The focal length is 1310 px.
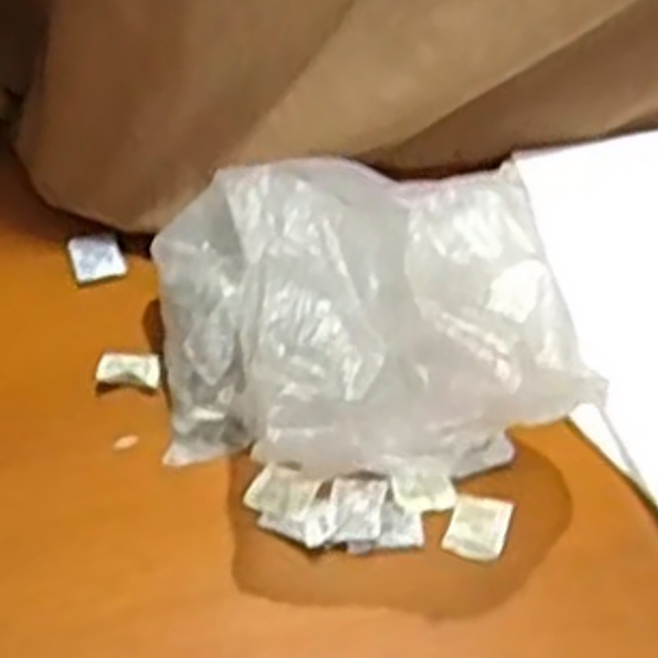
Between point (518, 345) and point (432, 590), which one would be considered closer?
point (518, 345)

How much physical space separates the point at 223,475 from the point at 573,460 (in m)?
0.186

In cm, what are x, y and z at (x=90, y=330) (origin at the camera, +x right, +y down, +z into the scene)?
(-13.3, 0.1, 73.1)

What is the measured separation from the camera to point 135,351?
2.368 ft

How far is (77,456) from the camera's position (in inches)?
26.77

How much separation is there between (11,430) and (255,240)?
0.168m

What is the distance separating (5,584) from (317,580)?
0.499 feet

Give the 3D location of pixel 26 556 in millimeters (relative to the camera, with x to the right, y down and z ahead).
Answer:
(-149, 112, 640)

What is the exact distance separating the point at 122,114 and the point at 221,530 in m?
0.221

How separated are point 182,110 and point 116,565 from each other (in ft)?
0.783

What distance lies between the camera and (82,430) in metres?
0.691

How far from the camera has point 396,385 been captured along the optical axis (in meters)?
0.593

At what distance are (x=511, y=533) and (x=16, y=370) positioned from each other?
11.07 inches

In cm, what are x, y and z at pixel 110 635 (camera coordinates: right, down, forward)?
(-10.4, 14.6, 61.8)

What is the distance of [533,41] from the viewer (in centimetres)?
74.3

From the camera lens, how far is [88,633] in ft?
2.024

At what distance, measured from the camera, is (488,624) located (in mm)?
637

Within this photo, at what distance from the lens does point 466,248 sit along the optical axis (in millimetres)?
607

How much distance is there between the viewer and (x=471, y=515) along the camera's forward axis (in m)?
0.674
